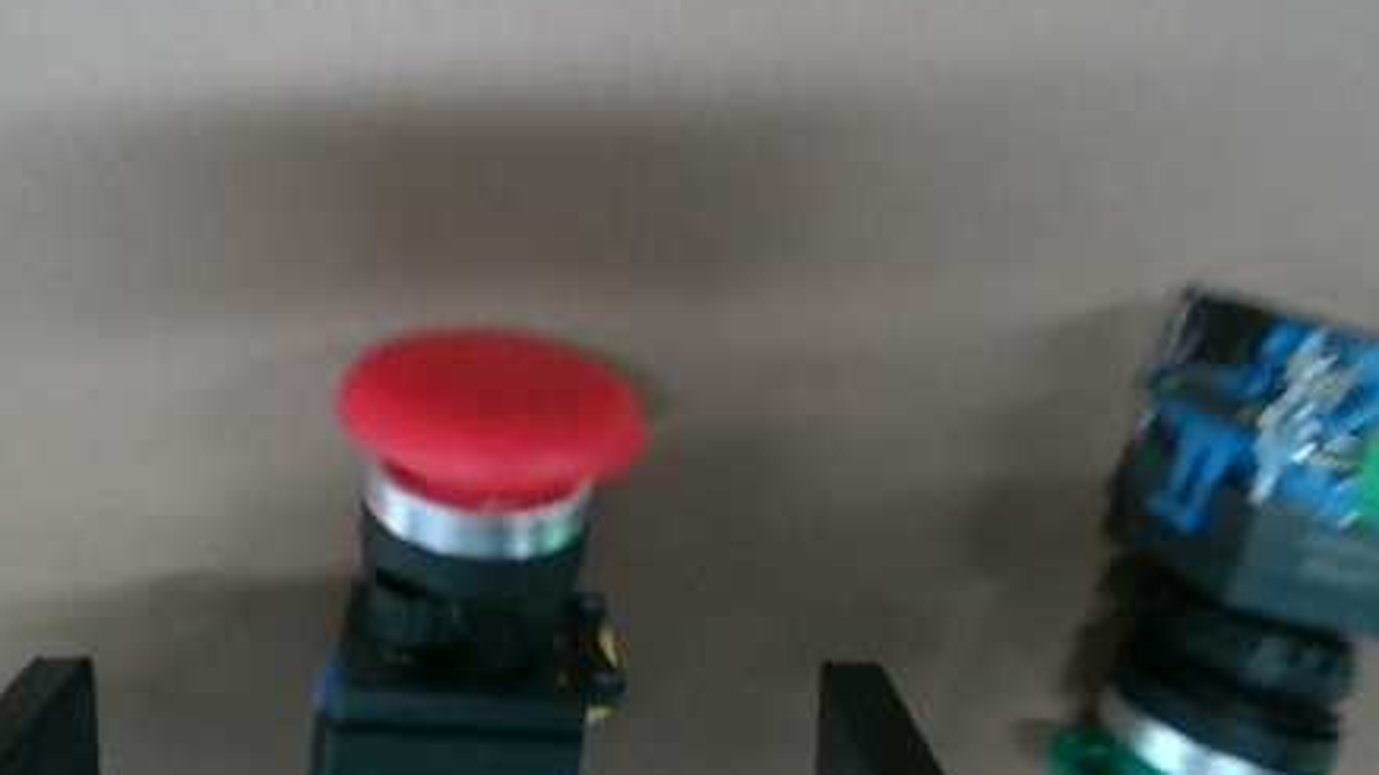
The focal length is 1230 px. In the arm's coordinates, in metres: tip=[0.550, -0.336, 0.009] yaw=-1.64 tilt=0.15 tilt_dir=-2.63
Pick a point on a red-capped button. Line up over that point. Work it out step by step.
Red-capped button: at (479, 640)
Spot straight below the gripper: (461, 689)
Offset right in the picture ≈ 0.002 m
Offset up in the picture ≈ 0.014 m
Picture right, in the arm's axes = (cos(yaw), sin(yaw)) = (cos(-1.64), sin(-1.64)) = (-0.069, -0.998)
Picture up, in the arm's axes = (-sin(yaw), cos(yaw)) = (0.998, -0.069)
Move = offset right × picture right + offset up × picture up = 0.002 × (-0.069, -0.998) + 0.014 × (0.998, -0.069) = (0.014, -0.003) m
New position = tip + move = (0.550, -0.336) + (0.014, -0.003) = (0.564, -0.339) m
Distance to move = √(0.014² + (-0.003)²) = 0.014 m
Lined up to begin with (within 0.02 m)? 0.014 < 0.02, so yes
